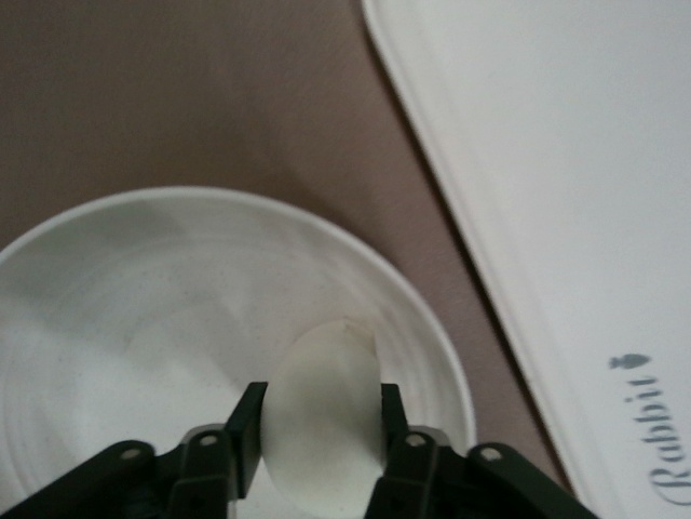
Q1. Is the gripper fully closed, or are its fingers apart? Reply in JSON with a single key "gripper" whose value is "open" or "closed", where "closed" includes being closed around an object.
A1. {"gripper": "closed"}

Q2. Straight-line distance, the surface at [590, 76] to the surface at [243, 441]? Answer in cm. Use a full sentence.
A2. The segment joining the surface at [590, 76] and the surface at [243, 441] has a length of 17.4 cm.

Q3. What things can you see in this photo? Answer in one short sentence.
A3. A black gripper, a pale rounded object, a round white dish and a white flat item with lettering on it are on a brown surface.

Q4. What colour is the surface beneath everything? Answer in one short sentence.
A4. The surface is brown.

Q5. How much distance separates the camera from the surface at [91, 388]? Answer in cm. Use a full sentence.
A5. The range from the camera to the surface at [91, 388] is 17.0 cm.

Q6. Which one's nearer, the surface at [40, 368] or the point near [323, 417]? Use a full sentence.
A6. Of the two, the surface at [40, 368] and the point near [323, 417], the one nearest the camera is the point near [323, 417].

